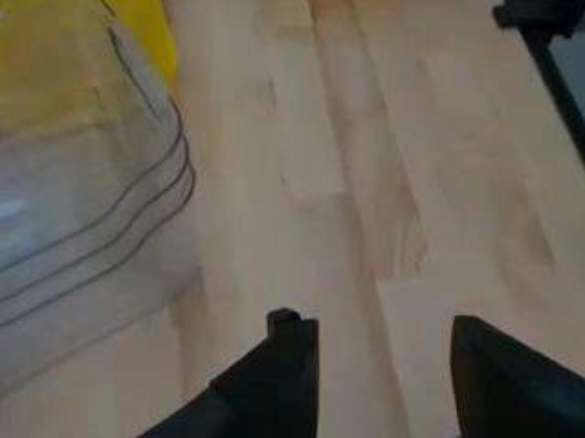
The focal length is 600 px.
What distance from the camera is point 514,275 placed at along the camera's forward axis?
1.384ft

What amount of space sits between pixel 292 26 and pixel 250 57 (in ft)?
0.185

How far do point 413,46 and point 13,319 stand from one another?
406 millimetres

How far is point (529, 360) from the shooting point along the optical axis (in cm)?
8.3

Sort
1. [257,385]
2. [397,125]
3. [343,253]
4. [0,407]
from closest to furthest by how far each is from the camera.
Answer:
[257,385] < [0,407] < [343,253] < [397,125]

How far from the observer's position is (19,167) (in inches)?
18.33

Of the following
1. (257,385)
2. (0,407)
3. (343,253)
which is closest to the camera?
(257,385)

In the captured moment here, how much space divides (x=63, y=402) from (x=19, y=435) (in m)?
0.030

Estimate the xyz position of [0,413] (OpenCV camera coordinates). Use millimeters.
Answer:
(-177, 119, 371)

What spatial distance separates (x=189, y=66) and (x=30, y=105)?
0.132 meters

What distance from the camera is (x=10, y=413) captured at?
371 millimetres

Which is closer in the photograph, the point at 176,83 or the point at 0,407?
the point at 0,407

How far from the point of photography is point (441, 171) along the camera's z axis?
0.473 m

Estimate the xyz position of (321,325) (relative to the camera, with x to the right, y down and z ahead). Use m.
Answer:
(0.021, 0.073, 0.402)

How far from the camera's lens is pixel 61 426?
1.202ft

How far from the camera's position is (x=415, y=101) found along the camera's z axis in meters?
0.513

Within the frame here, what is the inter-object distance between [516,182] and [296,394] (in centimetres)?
43.3

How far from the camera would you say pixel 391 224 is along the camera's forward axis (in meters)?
0.446

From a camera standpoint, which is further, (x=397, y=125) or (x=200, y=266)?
(x=397, y=125)

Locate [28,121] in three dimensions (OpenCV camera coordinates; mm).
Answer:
(-206, -76, 488)

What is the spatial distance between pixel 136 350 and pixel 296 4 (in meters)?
0.360

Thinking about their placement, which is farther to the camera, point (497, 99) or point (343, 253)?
point (497, 99)

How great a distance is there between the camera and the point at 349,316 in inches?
15.99
